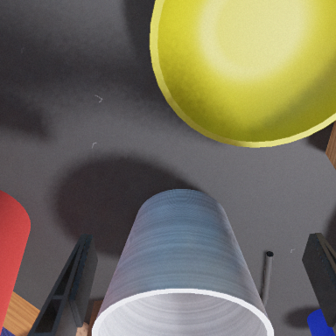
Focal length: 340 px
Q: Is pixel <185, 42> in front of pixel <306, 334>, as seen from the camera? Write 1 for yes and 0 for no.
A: 1
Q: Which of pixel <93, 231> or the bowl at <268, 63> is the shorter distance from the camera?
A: bowl at <268, 63>
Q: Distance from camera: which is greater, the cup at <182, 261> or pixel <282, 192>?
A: pixel <282, 192>
